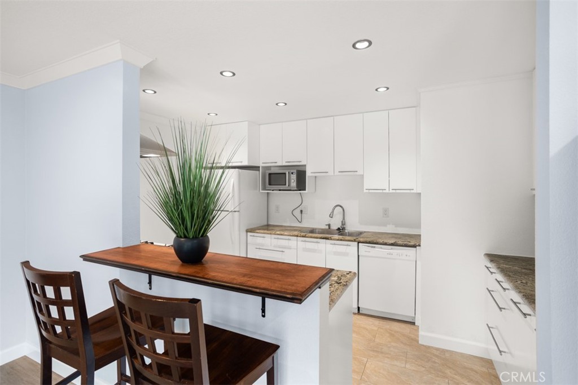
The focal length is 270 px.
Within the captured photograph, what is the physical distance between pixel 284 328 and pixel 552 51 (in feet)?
4.86

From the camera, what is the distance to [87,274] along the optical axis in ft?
6.57

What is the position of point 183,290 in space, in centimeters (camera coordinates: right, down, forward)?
(-61, 57, 159)

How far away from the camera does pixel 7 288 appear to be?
2.38m

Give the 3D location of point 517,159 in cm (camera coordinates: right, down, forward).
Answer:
(194, -28, 232)

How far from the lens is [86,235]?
2.04m

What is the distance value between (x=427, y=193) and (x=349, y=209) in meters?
1.41

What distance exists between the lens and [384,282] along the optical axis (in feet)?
10.3

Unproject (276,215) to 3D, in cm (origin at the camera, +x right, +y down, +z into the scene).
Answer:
(-20, 37, 445)

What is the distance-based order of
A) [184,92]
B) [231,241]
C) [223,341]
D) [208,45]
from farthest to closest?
[231,241]
[184,92]
[208,45]
[223,341]

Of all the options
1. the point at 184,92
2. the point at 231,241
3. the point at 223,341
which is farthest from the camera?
the point at 231,241

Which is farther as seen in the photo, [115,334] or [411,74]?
[411,74]

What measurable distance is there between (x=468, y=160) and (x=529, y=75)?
31.2 inches

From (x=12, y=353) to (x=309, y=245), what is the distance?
2.98 metres

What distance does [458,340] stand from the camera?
2.51 meters

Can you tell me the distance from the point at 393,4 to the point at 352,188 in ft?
8.75

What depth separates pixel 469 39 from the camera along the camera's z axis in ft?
5.80

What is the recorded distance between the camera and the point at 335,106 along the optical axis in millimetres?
3248

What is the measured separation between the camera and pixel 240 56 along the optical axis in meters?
2.00

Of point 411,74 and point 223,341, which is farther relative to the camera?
point 411,74

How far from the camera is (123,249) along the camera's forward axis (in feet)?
5.74

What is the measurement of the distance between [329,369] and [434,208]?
1.84m

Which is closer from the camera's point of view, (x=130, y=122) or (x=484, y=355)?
(x=130, y=122)
